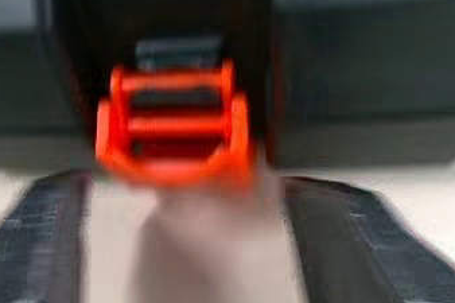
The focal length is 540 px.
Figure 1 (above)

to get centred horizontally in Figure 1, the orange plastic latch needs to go right.
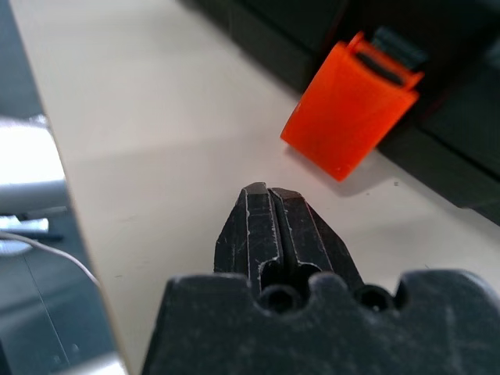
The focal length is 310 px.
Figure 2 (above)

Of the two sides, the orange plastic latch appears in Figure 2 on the right.
